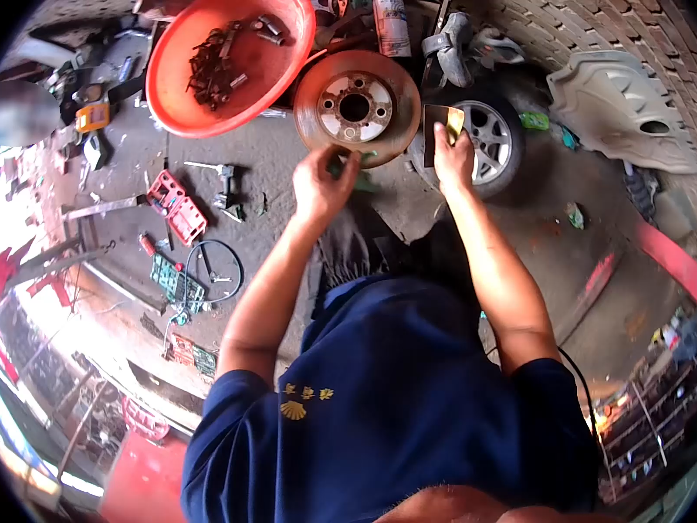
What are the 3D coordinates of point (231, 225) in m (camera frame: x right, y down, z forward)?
(-0.694, -0.214, 1.466)

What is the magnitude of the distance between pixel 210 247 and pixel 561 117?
2136 mm

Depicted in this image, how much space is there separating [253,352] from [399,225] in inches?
44.68

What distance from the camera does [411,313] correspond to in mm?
347

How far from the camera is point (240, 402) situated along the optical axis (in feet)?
0.83

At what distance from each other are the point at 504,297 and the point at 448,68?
1.392 ft

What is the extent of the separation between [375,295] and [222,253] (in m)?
1.46

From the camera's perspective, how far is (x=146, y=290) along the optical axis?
1843 millimetres

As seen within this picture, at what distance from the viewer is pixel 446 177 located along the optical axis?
0.40 meters

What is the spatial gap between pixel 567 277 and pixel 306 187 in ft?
6.25

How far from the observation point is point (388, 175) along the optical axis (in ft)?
4.23

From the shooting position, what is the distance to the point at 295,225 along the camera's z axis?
1.373ft

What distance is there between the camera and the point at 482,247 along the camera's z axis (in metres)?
0.38

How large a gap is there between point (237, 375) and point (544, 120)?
1523mm

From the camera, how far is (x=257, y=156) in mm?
1272

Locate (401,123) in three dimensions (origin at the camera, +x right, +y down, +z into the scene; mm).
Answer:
(98, -263, 455)

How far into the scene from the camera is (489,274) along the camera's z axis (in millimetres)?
368

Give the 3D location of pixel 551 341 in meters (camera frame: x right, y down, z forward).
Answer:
(0.285, 0.114, 0.285)
